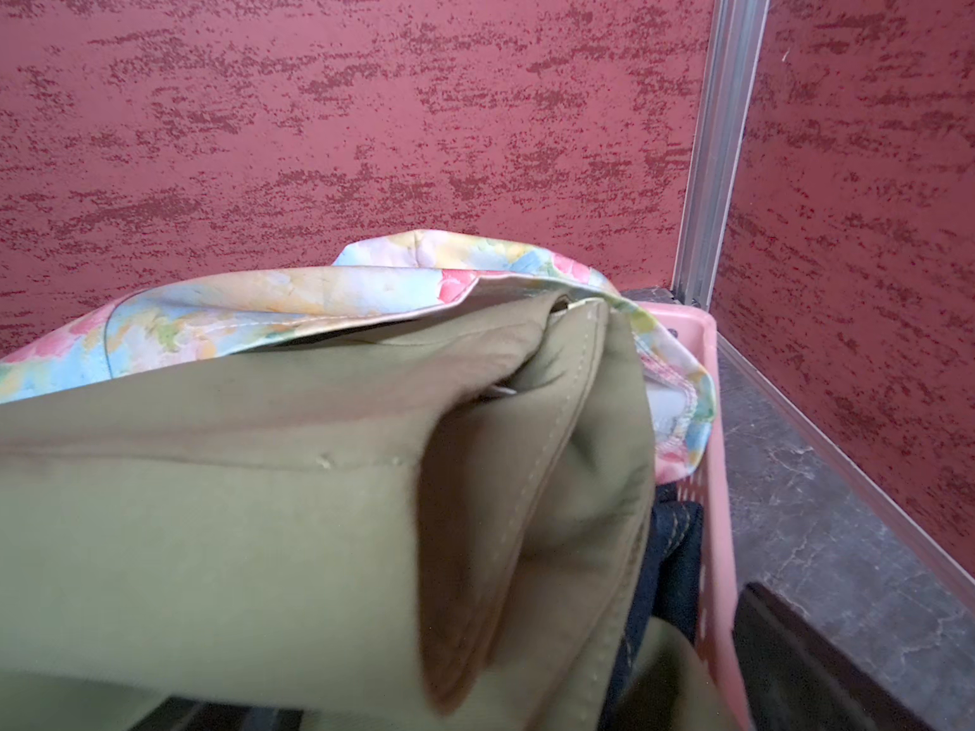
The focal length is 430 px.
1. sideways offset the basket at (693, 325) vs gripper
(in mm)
Maybe 102 millimetres to the right.
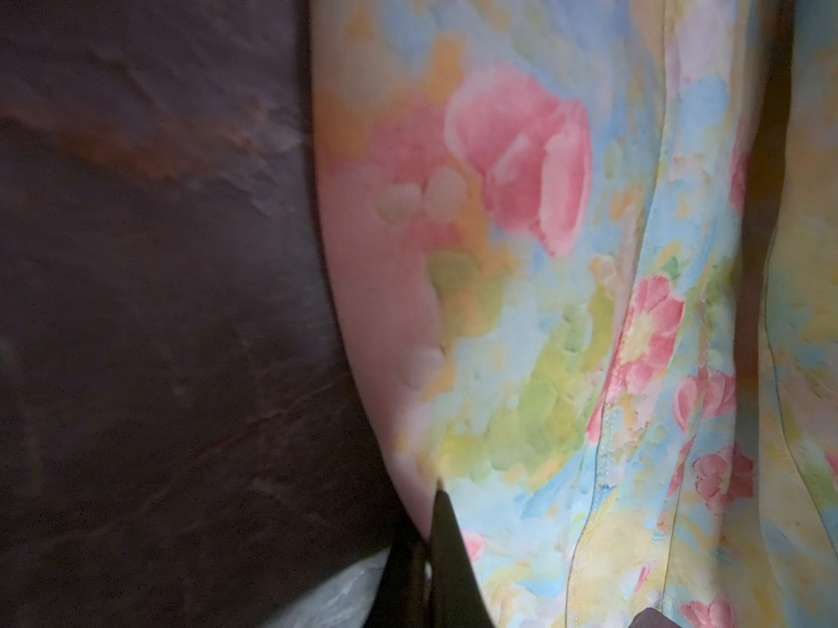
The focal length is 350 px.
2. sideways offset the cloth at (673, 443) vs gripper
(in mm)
Maybe 125 millimetres to the right.
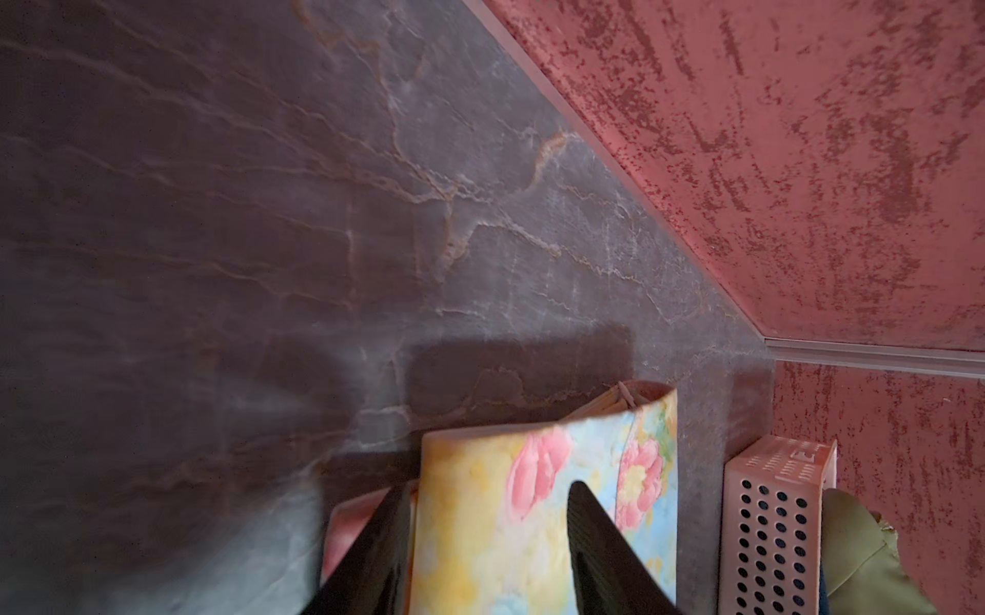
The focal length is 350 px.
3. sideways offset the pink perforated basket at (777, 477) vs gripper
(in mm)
Maybe 306 millimetres to the right.
